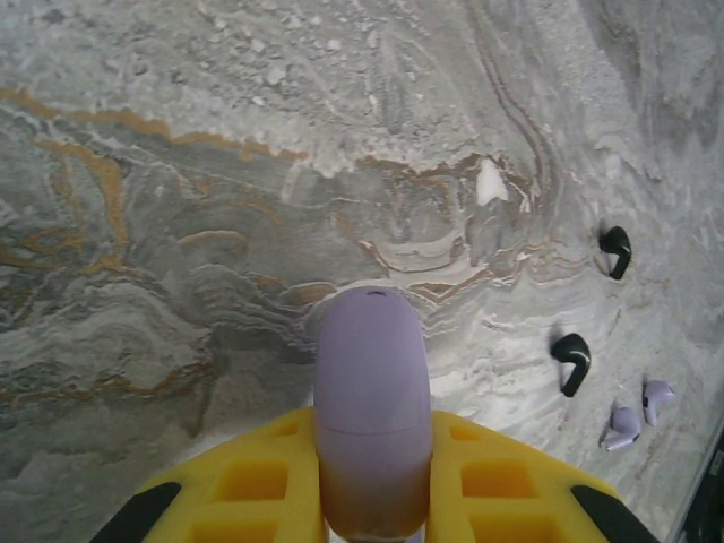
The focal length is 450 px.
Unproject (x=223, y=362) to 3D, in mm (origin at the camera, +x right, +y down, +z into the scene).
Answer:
(-33, 21, 102)

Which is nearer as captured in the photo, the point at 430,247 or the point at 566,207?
the point at 430,247

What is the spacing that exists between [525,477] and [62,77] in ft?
0.346

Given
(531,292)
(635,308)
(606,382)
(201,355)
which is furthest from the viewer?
(635,308)

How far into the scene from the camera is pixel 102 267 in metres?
0.085

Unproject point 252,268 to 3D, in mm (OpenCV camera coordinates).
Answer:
(-28, -1, 107)

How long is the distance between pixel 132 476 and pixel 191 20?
0.320 ft

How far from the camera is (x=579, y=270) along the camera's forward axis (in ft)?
0.753

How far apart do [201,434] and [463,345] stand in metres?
0.097

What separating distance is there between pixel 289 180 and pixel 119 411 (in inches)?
2.53

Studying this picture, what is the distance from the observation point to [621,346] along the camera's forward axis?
272mm

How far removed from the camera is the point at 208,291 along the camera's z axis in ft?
0.327

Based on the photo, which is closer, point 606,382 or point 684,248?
point 606,382

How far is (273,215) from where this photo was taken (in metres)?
0.110

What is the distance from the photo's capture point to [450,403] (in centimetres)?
15.8

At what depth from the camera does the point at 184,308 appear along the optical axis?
0.315 ft

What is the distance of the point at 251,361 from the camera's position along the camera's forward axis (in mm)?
107

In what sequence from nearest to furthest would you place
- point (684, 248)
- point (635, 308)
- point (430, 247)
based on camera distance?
point (430, 247)
point (635, 308)
point (684, 248)

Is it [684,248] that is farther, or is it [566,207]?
[684,248]

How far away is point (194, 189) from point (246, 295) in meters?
0.027

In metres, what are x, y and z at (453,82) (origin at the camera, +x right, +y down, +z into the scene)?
(0.031, -0.068, 0.158)

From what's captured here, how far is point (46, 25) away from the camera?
0.079 m
